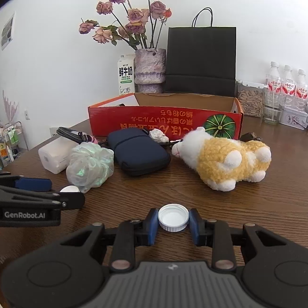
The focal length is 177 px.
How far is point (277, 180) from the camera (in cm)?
22.4
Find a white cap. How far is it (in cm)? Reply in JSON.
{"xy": [173, 217], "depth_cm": 14.7}
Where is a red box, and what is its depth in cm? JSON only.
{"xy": [164, 121], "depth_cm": 30.9}
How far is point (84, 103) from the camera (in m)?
0.864
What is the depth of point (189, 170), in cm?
24.4
